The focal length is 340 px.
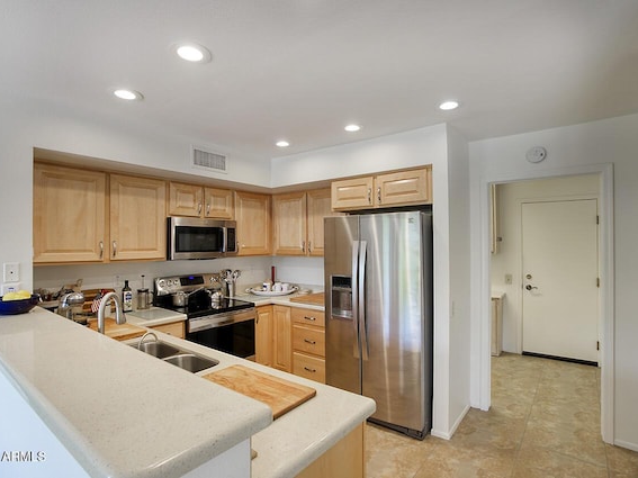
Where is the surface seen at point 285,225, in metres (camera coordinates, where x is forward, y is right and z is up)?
(3.94, -0.39, 0.16)

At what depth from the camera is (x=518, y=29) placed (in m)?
1.41

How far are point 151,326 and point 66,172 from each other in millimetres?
1293

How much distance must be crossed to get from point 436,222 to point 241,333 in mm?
2068

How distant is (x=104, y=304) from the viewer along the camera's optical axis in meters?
1.72

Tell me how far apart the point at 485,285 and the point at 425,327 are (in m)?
0.81

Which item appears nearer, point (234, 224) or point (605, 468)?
point (605, 468)

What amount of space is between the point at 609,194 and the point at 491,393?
79.9 inches

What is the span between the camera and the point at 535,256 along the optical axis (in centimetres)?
427

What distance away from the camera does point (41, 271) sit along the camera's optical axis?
2.67 meters

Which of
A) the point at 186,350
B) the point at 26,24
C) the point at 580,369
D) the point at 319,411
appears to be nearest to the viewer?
the point at 319,411

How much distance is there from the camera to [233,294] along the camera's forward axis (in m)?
3.81

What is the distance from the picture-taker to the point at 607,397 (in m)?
2.44

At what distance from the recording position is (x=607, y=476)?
2100 millimetres

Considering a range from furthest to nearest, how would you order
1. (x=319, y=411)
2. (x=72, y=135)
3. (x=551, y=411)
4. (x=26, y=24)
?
(x=551, y=411) → (x=72, y=135) → (x=26, y=24) → (x=319, y=411)

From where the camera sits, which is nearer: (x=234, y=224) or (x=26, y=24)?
(x=26, y=24)

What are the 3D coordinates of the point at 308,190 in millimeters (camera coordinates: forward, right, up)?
(3777, -110, 542)

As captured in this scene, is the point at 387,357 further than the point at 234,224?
No

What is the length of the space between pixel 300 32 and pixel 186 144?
1.81 m

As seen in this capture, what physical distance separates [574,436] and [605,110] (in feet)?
7.87

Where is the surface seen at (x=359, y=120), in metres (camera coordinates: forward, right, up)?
(2.51, 0.30, 0.88)

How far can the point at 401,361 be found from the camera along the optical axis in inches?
102

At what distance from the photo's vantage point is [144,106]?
7.46 ft
